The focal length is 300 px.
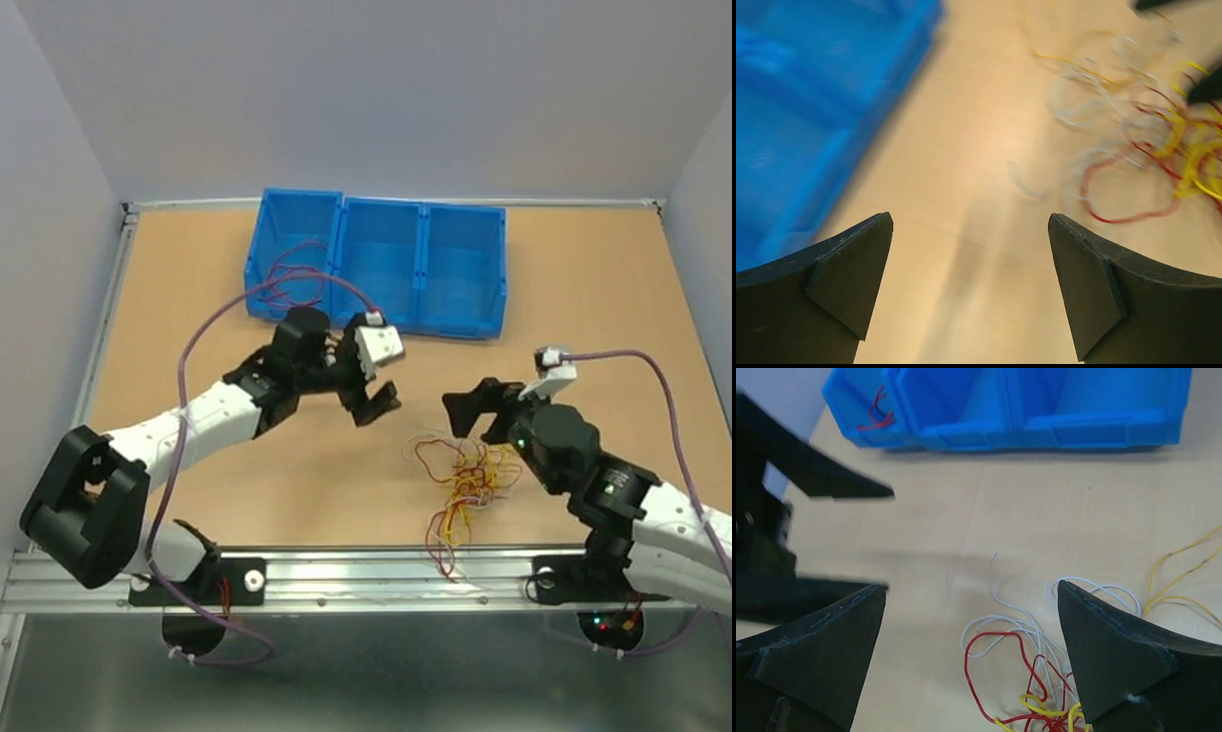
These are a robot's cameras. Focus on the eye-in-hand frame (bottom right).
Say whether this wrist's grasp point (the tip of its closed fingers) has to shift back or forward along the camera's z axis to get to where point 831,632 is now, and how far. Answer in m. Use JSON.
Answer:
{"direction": "back", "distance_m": 0.052}

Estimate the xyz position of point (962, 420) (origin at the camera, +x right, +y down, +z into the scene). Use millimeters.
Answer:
(-26, -195, 442)

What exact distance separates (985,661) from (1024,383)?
0.28 metres

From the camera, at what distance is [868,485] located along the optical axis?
0.844 ft

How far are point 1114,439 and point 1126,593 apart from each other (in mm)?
146

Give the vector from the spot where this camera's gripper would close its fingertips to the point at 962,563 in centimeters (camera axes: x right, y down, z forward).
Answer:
(-1.7, -0.6, 20.4)

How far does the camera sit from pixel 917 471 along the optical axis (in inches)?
17.85

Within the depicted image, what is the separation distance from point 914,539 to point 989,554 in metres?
0.12

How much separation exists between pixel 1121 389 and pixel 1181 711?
36.7cm

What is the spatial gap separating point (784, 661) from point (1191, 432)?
0.36 metres

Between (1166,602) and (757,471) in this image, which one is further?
(1166,602)

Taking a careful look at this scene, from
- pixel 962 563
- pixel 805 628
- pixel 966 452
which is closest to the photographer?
pixel 805 628

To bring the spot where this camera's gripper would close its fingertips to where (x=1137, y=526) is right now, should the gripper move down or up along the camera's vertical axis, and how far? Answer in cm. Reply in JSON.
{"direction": "up", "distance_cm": 4.3}

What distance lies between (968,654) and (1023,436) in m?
0.24

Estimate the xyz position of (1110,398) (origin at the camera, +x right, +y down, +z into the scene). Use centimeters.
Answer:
(14.7, -17.5, 33.6)

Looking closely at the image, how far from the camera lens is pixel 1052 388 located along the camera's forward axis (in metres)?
0.35

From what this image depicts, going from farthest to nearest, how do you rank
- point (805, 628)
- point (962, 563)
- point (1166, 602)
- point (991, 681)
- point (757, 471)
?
point (962, 563) > point (991, 681) > point (1166, 602) > point (757, 471) > point (805, 628)

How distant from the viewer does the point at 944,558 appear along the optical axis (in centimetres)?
36.8

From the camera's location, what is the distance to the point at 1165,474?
0.28 m

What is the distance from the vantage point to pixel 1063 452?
344mm

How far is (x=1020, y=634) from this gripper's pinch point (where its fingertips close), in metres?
0.16

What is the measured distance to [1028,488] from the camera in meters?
0.35

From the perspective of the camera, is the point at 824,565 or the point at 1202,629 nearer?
the point at 1202,629

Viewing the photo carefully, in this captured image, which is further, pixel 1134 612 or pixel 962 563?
pixel 962 563

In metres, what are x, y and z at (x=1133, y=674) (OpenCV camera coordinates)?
(0.039, 0.031, 0.076)

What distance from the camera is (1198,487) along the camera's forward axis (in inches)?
10.37

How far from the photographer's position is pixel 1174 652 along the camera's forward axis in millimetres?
64
